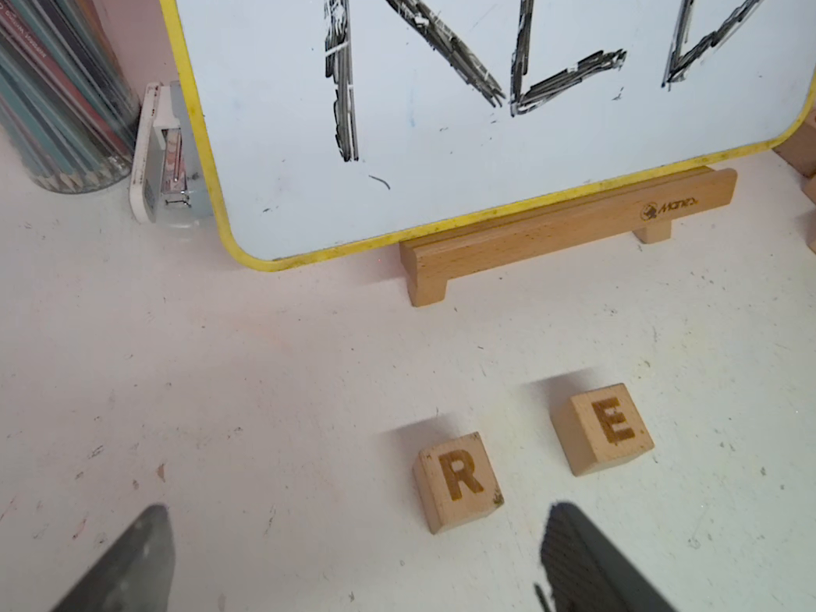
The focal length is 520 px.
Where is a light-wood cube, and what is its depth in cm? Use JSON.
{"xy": [452, 469], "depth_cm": 22.8}
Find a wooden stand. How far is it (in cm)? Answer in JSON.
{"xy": [644, 206], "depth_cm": 27.7}
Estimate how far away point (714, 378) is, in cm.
28.4
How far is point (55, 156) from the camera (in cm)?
31.4
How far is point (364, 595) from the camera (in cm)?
22.6
